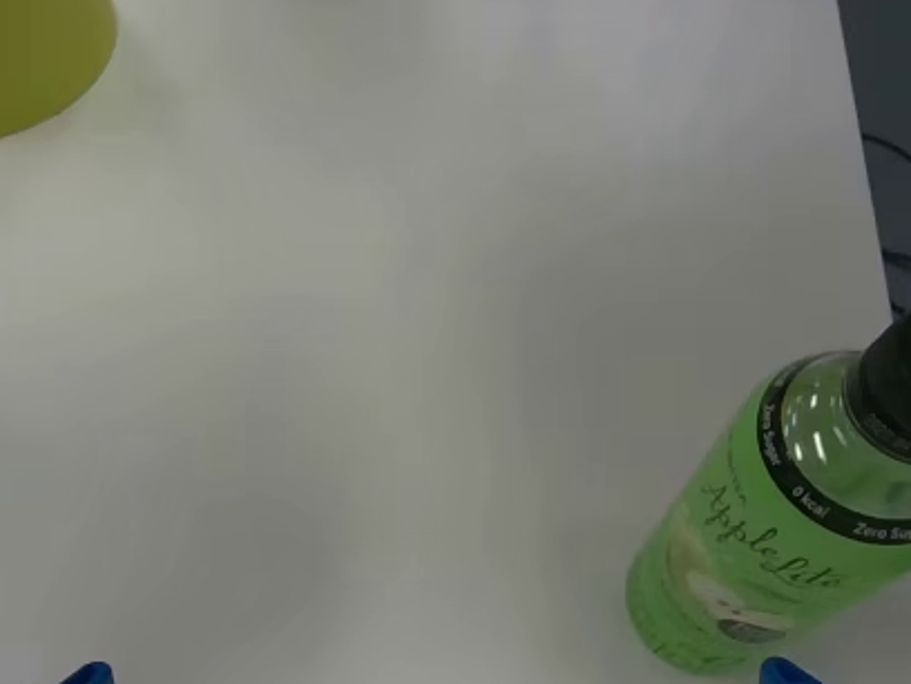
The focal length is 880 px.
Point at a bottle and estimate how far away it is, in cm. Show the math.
Location: (816, 488)
Opposite edges: (761, 383), (880, 586)
Size in the image = √((880 - 761)² + (586 - 383)²) = 235 px
Physical size ≈ 6.3 cm
Depth = focal length · physical size / size in the image = 880 · 6.3 / 235 = 23.6 cm
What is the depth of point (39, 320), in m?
0.434
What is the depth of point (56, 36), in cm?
46.2
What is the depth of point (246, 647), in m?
0.365
